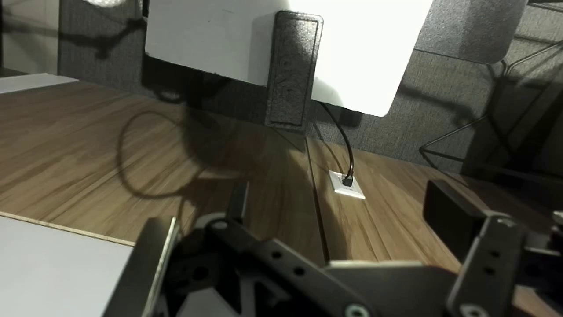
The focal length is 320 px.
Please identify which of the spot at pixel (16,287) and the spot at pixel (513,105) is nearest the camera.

spot at pixel (16,287)

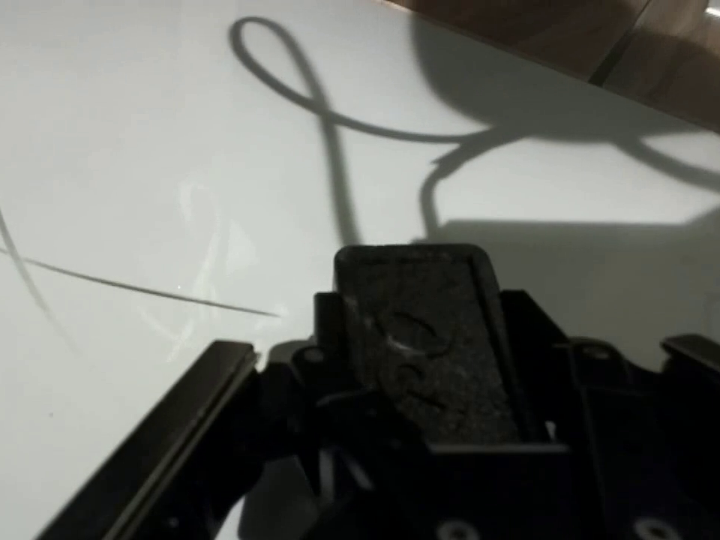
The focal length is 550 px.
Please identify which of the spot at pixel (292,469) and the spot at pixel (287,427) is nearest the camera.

spot at pixel (287,427)

